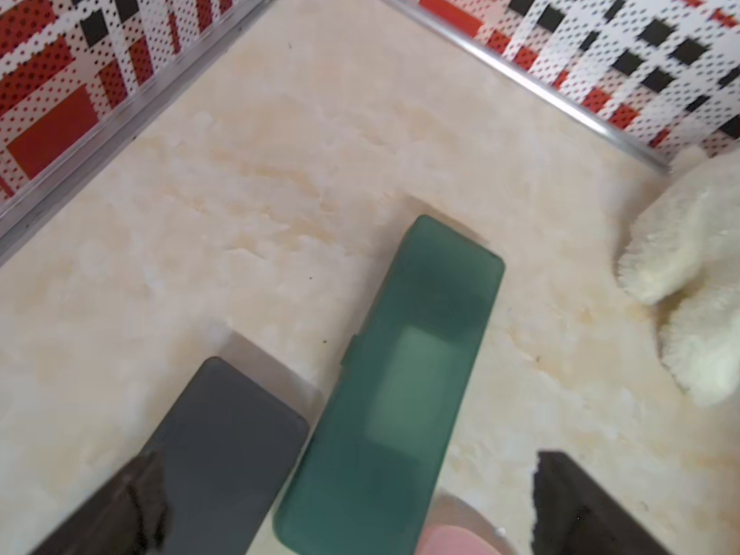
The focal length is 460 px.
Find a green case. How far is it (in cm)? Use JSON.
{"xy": [355, 504], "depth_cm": 23.5}
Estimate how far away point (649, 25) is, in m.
0.388
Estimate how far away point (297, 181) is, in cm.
33.1
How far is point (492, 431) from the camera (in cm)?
28.5
